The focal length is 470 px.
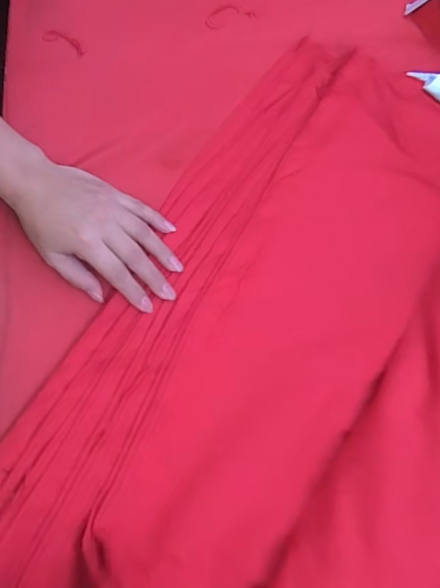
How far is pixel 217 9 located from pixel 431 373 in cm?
38.0

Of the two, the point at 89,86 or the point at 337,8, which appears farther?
the point at 337,8

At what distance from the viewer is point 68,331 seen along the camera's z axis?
16.20 inches

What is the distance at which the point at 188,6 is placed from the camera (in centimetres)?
44.4

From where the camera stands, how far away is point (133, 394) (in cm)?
41.3

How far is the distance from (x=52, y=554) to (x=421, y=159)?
43.5cm

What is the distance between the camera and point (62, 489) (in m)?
0.400

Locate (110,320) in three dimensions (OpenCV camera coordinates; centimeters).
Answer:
(-9.5, 1.8, 41.4)

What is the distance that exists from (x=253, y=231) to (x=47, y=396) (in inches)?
8.69

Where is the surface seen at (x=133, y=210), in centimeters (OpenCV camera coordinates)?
(-7.7, -7.6, 40.8)

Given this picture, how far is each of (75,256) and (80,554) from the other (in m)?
0.214

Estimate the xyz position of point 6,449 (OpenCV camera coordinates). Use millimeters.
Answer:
(-171, 115, 398)

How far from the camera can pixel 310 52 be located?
46.2cm

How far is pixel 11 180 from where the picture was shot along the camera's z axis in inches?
14.34

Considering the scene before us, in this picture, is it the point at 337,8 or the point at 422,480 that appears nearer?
the point at 422,480

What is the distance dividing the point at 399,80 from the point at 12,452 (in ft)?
1.553

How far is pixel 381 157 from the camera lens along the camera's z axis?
17.32 inches

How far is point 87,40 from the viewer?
1.403 feet

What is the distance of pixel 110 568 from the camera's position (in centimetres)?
41.0

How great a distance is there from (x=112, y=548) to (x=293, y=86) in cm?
41.9
